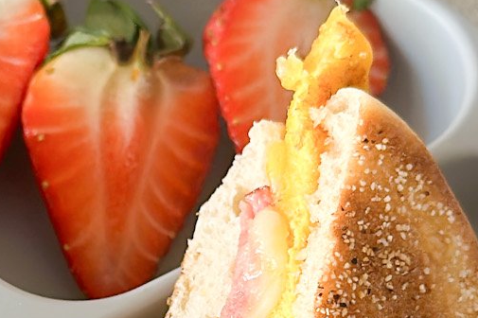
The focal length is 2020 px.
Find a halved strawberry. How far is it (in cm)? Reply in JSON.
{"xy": [117, 143], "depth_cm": 29.6}
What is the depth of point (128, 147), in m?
0.296
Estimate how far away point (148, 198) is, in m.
0.296
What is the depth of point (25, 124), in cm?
29.9
